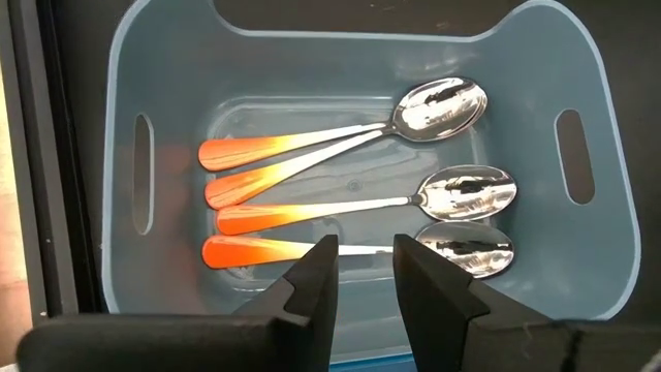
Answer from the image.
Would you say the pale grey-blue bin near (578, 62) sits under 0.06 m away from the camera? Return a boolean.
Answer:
false
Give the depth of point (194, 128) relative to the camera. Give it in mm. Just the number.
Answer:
184
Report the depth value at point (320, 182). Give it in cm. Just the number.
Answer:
20.0
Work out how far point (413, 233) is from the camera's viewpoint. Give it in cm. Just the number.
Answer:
20.4
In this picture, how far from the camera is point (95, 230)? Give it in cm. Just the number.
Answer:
18.4
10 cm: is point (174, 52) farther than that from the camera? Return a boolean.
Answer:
true
